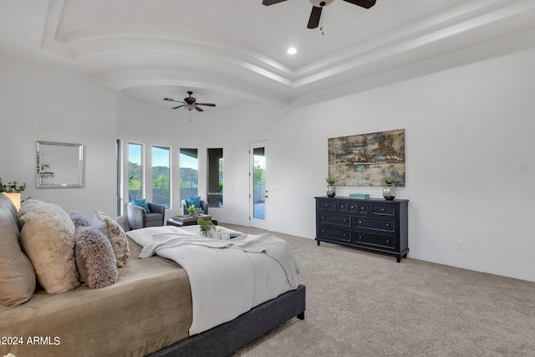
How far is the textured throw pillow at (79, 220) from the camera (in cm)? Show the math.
Endpoints: (69, 212), (89, 225)
Actual span ~ 20.1 cm
Apparent span = sqrt((89 - 69)**2 + (225 - 212)**2) = 24 px
Focal length ~ 270 px
Distance = focal length * actual span / apparent span = 270 * 20.1 / 24 = 226.1 cm
